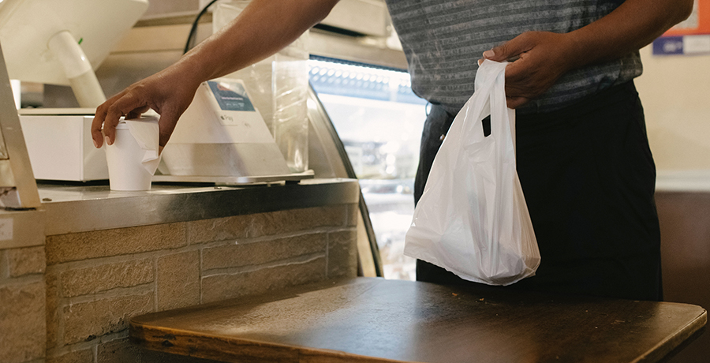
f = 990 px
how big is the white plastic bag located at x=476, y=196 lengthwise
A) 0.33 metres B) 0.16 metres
A
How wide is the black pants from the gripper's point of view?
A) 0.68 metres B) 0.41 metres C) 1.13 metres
B
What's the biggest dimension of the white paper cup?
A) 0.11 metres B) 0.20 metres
A
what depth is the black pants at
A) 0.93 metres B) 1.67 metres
B
